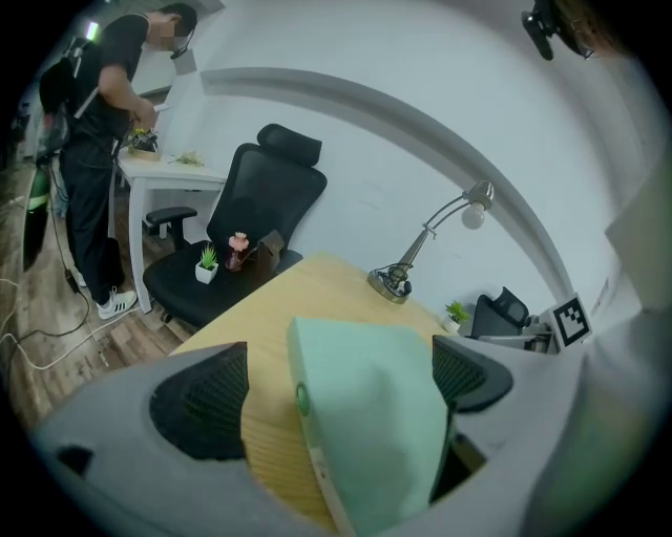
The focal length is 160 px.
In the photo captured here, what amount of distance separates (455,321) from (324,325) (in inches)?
19.11

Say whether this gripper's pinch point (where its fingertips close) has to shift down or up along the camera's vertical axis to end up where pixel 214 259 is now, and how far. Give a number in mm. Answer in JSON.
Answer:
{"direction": "up", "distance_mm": 77}

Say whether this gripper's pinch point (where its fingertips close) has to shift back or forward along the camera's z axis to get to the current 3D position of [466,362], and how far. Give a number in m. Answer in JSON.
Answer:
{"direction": "back", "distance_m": 0.044}

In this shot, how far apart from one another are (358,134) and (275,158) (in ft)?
1.496

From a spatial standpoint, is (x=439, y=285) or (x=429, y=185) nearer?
(x=429, y=185)

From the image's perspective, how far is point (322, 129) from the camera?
71.4 cm

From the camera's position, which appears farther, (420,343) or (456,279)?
(456,279)

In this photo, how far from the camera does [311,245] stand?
93.2cm

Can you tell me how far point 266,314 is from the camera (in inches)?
7.55

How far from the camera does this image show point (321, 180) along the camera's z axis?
0.752m

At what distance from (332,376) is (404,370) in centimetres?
9.9

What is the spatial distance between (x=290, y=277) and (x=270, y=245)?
1.344 ft

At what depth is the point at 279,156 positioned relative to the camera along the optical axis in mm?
699

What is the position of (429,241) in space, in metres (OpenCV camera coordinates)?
(0.511, -0.135, 0.825)

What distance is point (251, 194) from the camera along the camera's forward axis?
700mm

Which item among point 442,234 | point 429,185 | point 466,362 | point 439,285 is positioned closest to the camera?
point 466,362

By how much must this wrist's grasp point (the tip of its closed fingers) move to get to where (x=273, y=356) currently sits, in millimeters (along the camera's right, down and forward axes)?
(-78, 43, 37)

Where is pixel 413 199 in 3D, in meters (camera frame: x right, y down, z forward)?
(0.393, -0.354, 0.772)

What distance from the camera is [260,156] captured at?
679 mm

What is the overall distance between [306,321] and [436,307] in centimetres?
105.2

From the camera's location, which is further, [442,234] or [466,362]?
[442,234]

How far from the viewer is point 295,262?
0.574m

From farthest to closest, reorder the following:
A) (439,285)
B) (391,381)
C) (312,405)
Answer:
(439,285) → (391,381) → (312,405)

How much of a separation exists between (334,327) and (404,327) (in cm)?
15.2

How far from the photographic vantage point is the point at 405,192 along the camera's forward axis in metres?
0.767

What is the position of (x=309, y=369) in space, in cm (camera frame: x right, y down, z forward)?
(-2.6, 8.8, 11.8)

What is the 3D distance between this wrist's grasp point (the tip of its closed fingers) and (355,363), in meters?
0.059
